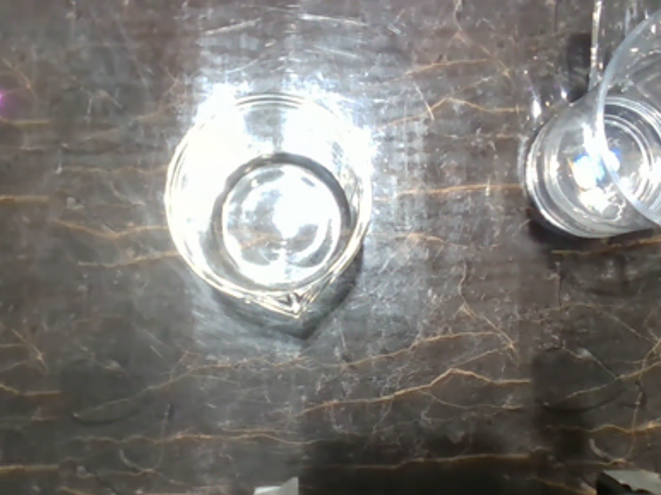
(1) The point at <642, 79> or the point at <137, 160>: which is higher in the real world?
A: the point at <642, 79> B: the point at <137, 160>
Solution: A
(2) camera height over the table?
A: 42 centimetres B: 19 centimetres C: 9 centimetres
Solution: A
